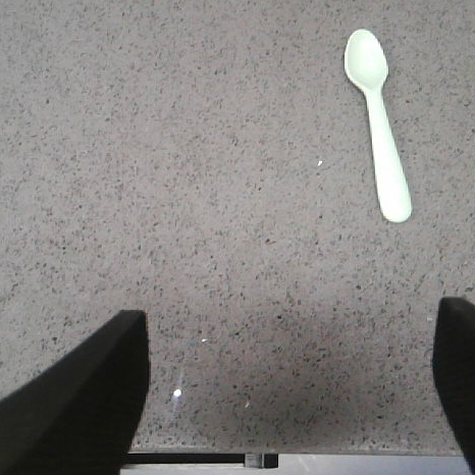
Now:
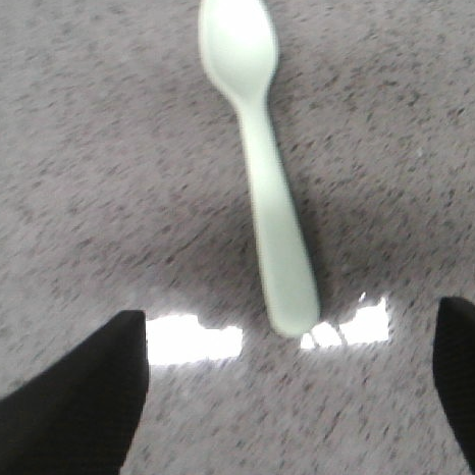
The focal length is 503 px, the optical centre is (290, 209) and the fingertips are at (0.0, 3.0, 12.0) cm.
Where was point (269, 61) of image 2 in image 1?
[384, 74]
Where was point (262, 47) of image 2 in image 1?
[380, 66]
